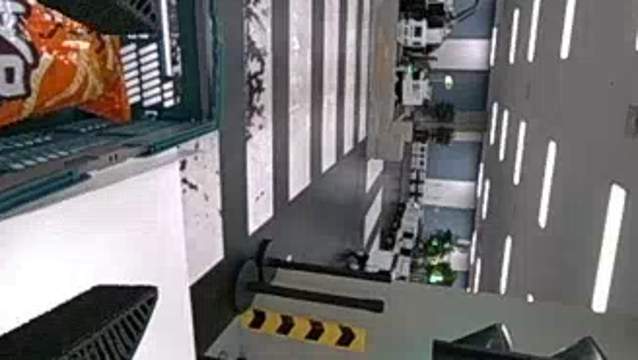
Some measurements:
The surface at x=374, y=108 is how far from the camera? about 674.2 centimetres
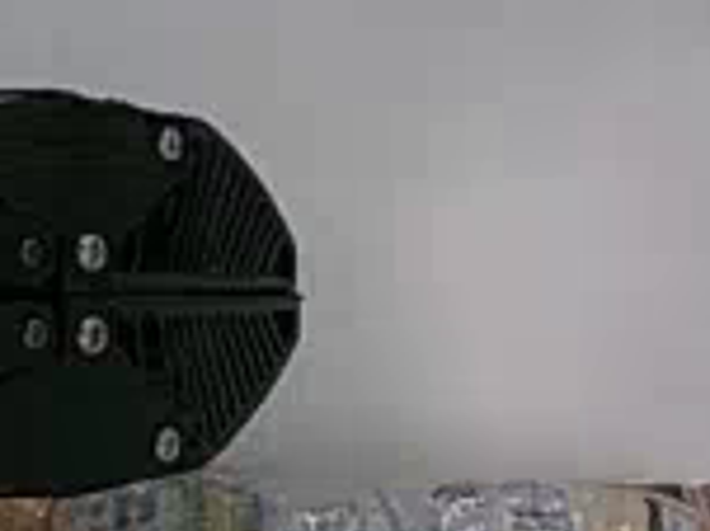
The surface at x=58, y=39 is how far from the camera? about 30.8 centimetres
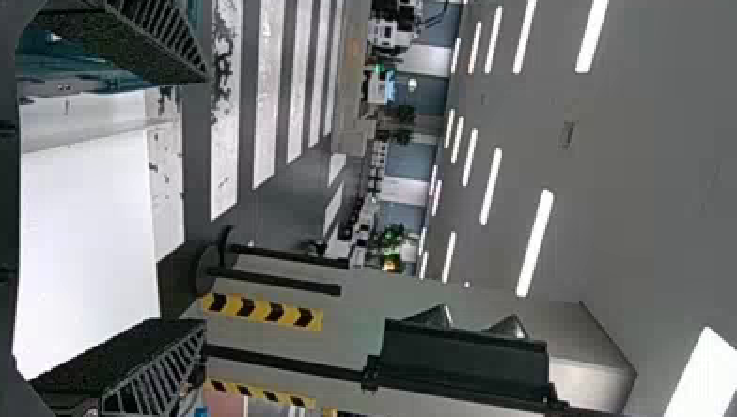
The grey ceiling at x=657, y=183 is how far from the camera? about 249.1 centimetres
